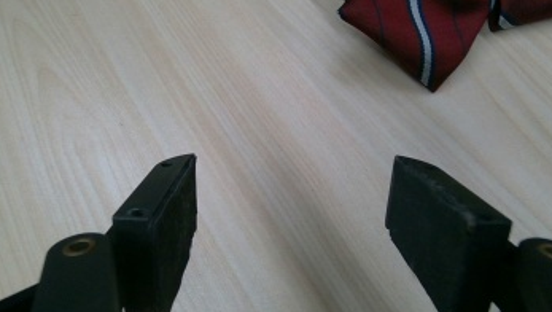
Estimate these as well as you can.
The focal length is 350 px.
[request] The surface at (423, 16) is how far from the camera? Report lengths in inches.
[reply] Its depth is about 6.2 in.
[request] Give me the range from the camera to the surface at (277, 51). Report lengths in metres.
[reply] Around 0.183 m.
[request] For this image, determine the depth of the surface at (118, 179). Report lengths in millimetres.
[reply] The camera is 172 mm from the surface at (118, 179).
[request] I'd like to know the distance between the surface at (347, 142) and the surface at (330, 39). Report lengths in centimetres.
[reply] 5.7 cm
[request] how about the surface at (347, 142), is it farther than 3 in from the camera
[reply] Yes
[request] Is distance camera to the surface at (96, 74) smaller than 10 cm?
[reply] No
